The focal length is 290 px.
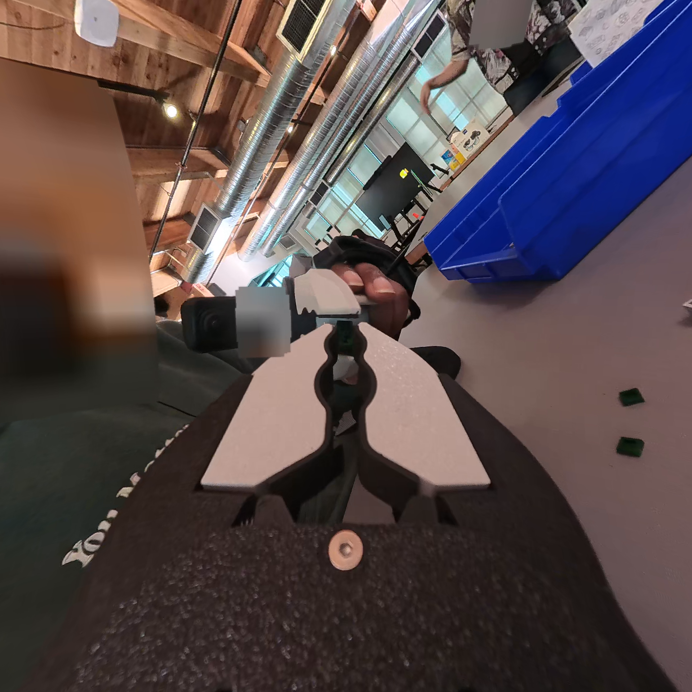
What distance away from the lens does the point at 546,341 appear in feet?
0.77

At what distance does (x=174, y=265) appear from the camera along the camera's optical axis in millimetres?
4743

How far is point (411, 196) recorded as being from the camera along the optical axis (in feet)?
15.97

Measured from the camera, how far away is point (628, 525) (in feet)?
0.39

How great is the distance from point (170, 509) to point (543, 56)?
257.6 cm

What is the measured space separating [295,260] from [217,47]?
387.9 cm

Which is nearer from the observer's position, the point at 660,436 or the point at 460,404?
the point at 460,404

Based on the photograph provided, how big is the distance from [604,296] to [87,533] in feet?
1.38

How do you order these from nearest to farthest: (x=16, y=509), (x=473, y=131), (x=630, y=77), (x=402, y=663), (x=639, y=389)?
(x=402, y=663) → (x=639, y=389) → (x=16, y=509) → (x=630, y=77) → (x=473, y=131)

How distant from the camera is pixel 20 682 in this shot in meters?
0.16

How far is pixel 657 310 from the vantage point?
0.18 m

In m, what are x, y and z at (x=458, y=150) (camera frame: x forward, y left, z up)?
(2.598, -1.005, 1.750)

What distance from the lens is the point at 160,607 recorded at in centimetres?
4.3

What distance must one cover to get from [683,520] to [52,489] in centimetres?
36.4

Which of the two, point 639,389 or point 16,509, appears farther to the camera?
point 16,509

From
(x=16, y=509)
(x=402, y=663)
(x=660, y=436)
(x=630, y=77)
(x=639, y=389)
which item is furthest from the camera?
(x=630, y=77)

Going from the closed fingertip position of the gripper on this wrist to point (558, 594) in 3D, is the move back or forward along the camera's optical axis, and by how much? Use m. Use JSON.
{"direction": "back", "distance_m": 0.100}

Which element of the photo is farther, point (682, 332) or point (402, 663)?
point (682, 332)

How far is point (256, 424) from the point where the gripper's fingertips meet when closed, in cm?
7.7

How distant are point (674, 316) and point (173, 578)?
0.839 feet

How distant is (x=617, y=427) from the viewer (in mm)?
149

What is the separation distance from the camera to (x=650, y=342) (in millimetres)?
168

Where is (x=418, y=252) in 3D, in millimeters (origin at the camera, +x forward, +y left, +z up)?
(802, -201, 259)

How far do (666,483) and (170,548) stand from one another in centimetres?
17.9

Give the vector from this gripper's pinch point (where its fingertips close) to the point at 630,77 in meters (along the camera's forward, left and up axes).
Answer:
(0.092, -0.232, 0.210)

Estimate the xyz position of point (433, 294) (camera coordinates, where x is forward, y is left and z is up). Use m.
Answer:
(0.575, -0.173, 0.102)

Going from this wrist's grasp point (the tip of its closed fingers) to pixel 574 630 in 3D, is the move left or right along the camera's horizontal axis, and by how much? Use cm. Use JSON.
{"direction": "right", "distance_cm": 3.2}
